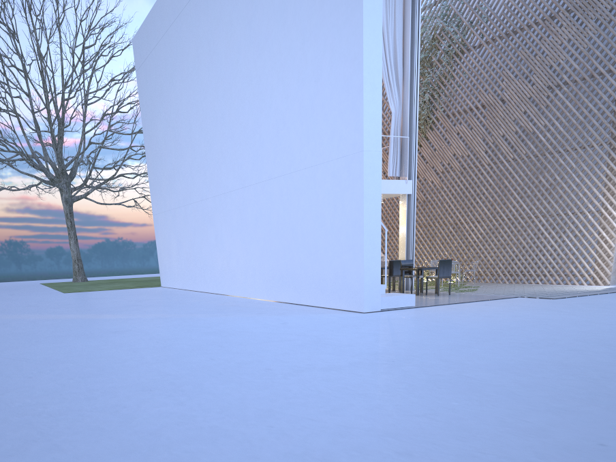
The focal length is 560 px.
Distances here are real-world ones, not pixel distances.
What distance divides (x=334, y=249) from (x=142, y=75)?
24.0 feet

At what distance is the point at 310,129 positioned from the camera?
20.8ft

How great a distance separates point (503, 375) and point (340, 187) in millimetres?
3486

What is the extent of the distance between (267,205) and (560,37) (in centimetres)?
430

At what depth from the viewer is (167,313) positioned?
20.7 feet

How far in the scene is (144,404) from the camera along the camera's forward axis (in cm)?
228

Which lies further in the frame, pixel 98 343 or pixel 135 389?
pixel 98 343

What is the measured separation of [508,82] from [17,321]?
23.5 feet

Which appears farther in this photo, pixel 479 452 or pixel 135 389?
pixel 135 389

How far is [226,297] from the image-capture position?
835cm

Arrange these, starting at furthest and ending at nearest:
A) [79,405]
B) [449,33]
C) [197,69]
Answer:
[449,33] → [197,69] → [79,405]

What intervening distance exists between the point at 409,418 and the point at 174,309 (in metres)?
5.16

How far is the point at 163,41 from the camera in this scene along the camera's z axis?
10.5m

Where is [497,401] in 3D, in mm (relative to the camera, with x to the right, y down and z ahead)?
(739, 625, 2115)

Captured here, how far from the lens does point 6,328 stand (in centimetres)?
546

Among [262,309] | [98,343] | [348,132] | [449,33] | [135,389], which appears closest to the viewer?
[135,389]

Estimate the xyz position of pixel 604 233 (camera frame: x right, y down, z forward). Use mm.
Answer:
(3766, 47, 7673)

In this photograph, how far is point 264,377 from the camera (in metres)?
2.74

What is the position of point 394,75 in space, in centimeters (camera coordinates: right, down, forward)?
(108, -179, 821)

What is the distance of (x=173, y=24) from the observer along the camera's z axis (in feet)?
32.9

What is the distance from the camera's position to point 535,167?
32.9 ft

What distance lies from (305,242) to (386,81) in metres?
2.64

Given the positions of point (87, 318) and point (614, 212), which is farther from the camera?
point (614, 212)
